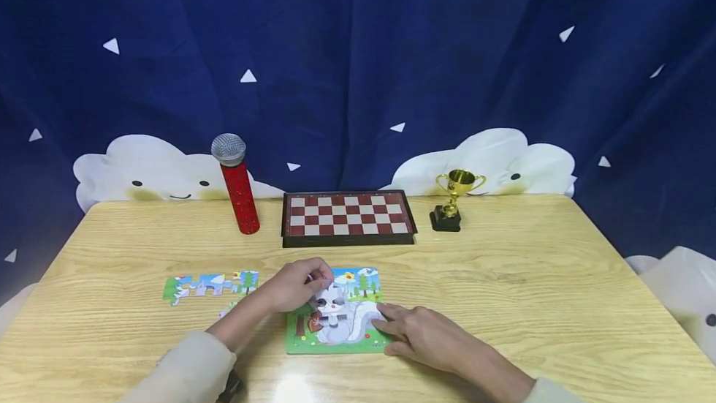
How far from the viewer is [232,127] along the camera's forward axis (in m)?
0.544

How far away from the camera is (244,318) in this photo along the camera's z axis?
1.301 feet

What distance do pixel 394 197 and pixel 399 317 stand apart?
27.2cm

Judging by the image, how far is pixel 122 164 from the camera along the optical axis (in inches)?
23.10

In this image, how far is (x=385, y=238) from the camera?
63.0 cm

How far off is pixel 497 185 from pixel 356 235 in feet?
1.050

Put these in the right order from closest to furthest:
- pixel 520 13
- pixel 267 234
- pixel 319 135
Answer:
1. pixel 520 13
2. pixel 319 135
3. pixel 267 234

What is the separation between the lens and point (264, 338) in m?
0.496

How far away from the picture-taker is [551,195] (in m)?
0.772

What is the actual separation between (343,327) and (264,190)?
35.1cm

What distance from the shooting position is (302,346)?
49.3cm

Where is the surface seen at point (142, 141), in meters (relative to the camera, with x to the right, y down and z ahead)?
(-0.362, -0.112, 0.546)

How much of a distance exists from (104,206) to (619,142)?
995 mm

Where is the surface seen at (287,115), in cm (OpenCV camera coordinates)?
(-11.2, -15.2, 54.1)

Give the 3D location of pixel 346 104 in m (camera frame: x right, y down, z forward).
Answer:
(-0.017, -0.164, 0.525)

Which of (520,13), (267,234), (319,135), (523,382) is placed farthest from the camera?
(267,234)

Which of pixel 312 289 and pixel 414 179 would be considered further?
pixel 414 179

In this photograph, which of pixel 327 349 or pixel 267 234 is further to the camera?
pixel 267 234

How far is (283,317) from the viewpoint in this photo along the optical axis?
0.523 m

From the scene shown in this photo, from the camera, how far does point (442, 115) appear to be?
584 mm

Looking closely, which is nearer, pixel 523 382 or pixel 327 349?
pixel 523 382

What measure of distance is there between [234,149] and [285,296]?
0.242m

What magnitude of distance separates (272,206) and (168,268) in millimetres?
225
